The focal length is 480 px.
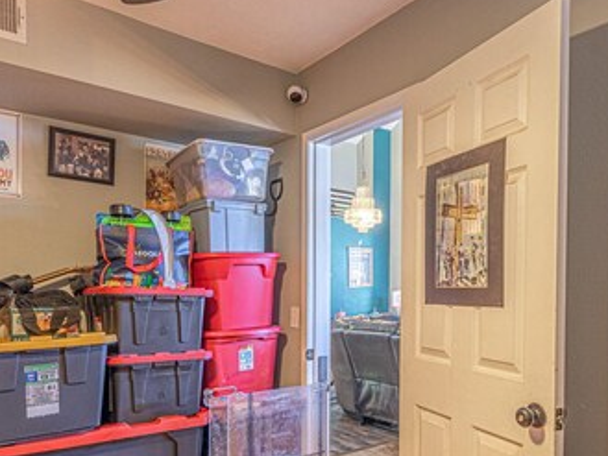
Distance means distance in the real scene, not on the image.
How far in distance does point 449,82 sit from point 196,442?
6.34 ft

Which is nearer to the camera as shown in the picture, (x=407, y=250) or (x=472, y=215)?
(x=472, y=215)

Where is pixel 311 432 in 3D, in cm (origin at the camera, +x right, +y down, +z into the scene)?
(5, 112, 250)

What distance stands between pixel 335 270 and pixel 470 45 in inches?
220

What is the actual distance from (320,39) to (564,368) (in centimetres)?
201

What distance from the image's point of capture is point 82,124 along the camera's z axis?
287cm

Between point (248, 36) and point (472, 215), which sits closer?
point (472, 215)

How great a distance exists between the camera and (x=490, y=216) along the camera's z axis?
1480 mm

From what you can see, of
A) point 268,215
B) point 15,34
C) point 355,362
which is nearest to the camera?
point 15,34

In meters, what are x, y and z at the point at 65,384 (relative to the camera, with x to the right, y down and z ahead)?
(-0.94, 0.65, 2.02)

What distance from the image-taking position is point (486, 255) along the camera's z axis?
1478mm

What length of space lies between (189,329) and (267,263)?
0.54 metres

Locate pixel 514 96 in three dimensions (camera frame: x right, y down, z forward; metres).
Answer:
(0.65, -0.39, 1.45)

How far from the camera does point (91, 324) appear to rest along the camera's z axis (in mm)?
2302

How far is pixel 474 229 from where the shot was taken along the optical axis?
155 centimetres

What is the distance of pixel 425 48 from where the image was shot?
2.12 metres

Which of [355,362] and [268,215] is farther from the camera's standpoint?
[355,362]

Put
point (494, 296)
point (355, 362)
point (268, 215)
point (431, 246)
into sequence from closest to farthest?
point (494, 296) → point (431, 246) → point (268, 215) → point (355, 362)

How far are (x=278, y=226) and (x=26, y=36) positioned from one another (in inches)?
56.7

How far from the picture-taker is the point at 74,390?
203cm

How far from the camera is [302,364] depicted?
8.86 feet

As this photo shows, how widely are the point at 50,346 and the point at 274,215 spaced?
1452mm

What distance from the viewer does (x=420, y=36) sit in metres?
2.16
